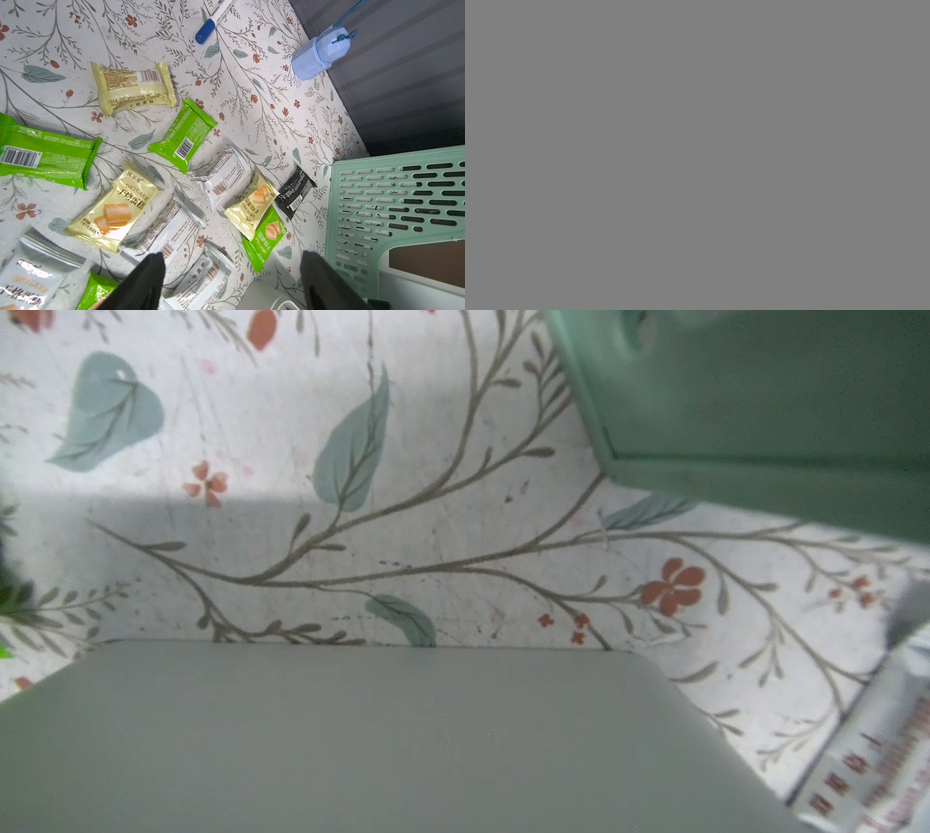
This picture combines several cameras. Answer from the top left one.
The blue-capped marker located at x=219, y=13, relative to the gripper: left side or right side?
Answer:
left
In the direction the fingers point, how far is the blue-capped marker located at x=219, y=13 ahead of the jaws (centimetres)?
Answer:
roughly 30.7 centimetres
